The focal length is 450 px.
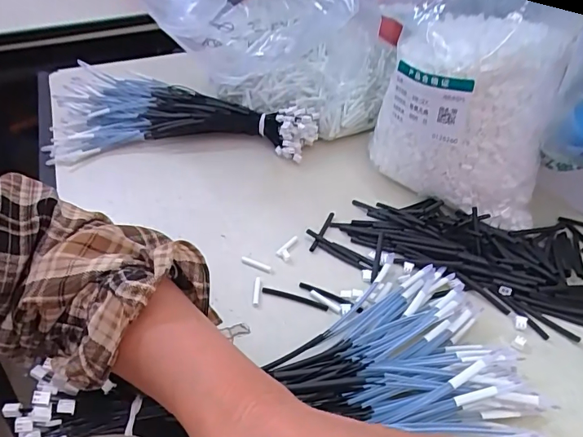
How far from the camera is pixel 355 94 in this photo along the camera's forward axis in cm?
49.0

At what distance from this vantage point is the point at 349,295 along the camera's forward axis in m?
0.33

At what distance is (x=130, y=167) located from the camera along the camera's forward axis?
1.575 ft

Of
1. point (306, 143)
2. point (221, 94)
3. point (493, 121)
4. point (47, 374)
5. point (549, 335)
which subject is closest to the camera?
point (47, 374)

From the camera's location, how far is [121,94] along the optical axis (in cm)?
51.7

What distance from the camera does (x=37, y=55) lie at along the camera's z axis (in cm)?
90.2

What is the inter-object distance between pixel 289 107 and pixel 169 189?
151mm

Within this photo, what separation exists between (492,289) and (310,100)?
263 millimetres

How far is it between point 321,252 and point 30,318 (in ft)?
0.70

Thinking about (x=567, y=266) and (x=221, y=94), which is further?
(x=221, y=94)

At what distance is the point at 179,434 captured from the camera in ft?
0.75

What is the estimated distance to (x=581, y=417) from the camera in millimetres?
264

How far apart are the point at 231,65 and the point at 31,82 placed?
709 mm

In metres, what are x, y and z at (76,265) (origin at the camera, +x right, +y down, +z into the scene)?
(-0.111, 0.024, 0.225)

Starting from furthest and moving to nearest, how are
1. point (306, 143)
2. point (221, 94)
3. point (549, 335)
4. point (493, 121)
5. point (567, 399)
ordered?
point (221, 94) → point (306, 143) → point (493, 121) → point (549, 335) → point (567, 399)

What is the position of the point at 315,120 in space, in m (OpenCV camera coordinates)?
(0.024, -0.101, 0.479)

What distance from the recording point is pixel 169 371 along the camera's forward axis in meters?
0.18

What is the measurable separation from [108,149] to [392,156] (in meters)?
0.29

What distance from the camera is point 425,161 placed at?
385 mm

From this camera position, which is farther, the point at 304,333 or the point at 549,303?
the point at 549,303

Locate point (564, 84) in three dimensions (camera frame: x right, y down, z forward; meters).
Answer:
(0.186, -0.091, 0.331)

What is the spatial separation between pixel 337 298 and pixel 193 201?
20.4cm
